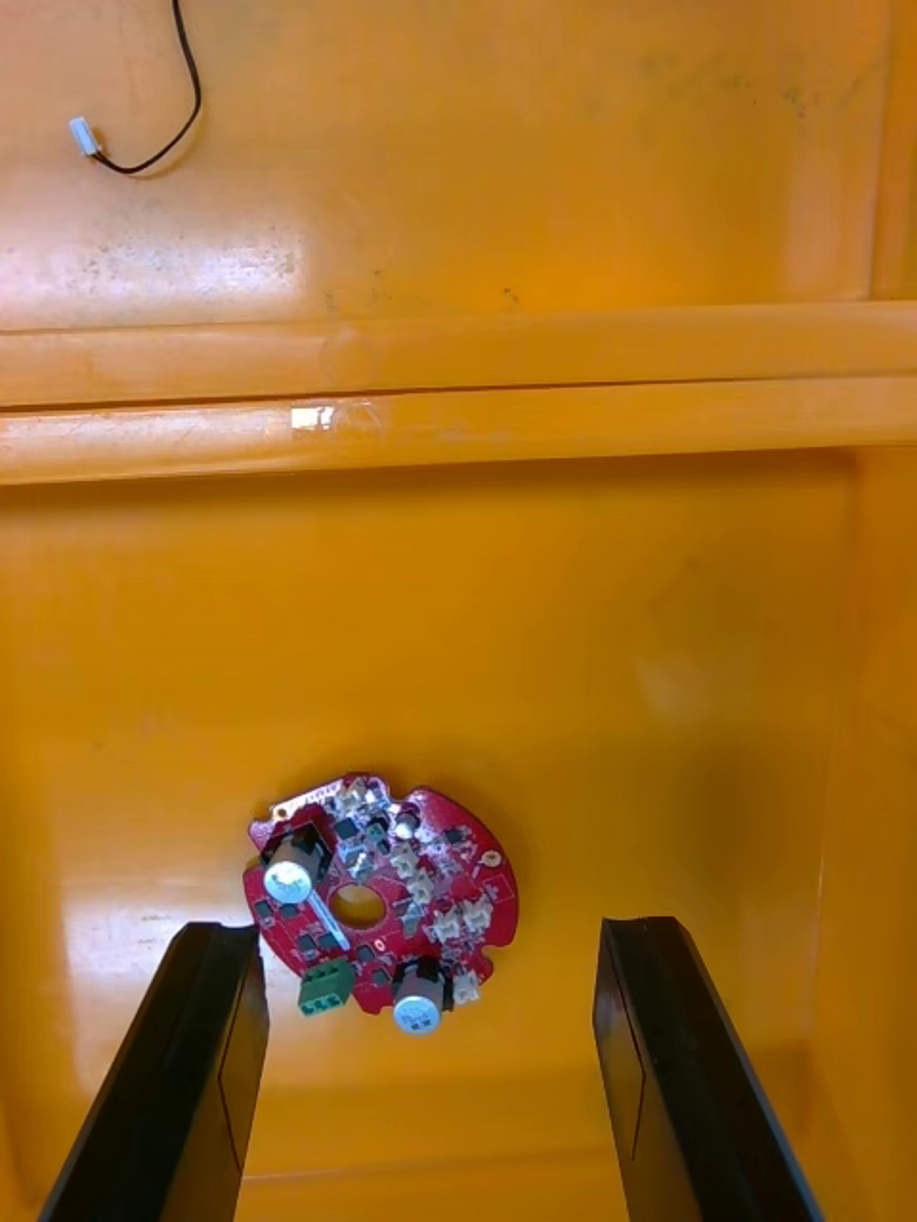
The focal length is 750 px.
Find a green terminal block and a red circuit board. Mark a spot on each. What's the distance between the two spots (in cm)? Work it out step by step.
Green terminal block: at (325, 986), depth ≈ 24.8 cm
Red circuit board: at (459, 860), depth ≈ 24.0 cm
Difference across the image ≈ 6.3 cm
Depth difference = 24.8 − 24.0 = 0.8 cm
Distance = √(difference across the image² + depth difference²) = √(6.3² + 0.8²) = 6.4 cm
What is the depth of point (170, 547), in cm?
22.9
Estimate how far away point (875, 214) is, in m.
0.22
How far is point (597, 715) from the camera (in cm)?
24.7
